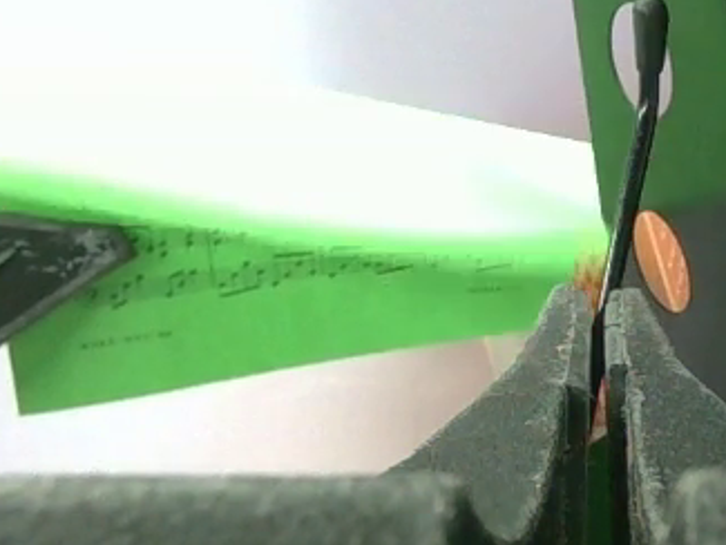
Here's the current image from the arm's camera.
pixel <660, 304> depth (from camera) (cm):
19.4
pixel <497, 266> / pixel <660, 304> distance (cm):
18.4
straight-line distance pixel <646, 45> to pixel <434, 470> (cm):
10.9
